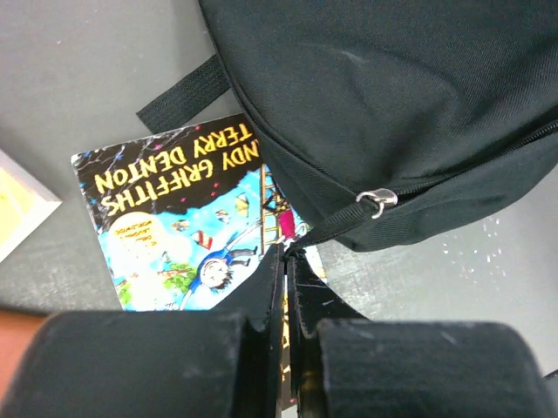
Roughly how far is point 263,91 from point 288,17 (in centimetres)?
5.4

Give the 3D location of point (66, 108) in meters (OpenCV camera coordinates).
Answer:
(-0.144, -0.067, 0.223)

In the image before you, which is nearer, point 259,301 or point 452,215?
point 259,301

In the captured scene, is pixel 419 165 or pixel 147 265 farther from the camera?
pixel 147 265

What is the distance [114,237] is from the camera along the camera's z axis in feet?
0.67

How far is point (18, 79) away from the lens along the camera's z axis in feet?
0.72

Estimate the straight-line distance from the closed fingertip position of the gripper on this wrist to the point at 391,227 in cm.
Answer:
7.1

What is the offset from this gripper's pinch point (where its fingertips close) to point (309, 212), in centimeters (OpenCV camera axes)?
(1.6, -1.7, 7.3)

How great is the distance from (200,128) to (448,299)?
0.23 m

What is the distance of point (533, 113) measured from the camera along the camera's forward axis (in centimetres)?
17.1

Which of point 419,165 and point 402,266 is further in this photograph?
point 402,266

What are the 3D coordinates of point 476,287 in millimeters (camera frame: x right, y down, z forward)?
(162, 66, 283)

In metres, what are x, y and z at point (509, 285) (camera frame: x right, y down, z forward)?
(0.195, 0.065, 0.290)

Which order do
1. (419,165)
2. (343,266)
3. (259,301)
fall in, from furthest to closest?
(343,266), (419,165), (259,301)

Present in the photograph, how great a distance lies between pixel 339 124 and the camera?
0.18 m

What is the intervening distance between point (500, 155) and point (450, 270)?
13.8 centimetres

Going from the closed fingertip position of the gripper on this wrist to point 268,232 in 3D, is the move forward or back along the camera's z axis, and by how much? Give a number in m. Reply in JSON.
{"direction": "forward", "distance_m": 0.080}

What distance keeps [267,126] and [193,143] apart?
0.06 meters

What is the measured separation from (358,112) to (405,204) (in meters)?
0.06

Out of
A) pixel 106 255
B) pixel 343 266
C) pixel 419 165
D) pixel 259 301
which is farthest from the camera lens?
pixel 343 266

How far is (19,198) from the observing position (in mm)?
195

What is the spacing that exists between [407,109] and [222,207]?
125mm

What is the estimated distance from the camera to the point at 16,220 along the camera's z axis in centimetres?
19.4

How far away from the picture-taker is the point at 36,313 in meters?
0.21

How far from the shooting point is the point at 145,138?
212 millimetres

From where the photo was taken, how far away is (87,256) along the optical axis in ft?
0.73

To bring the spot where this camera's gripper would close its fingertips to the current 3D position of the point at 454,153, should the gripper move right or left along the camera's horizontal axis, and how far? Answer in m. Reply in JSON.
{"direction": "right", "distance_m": 0.083}
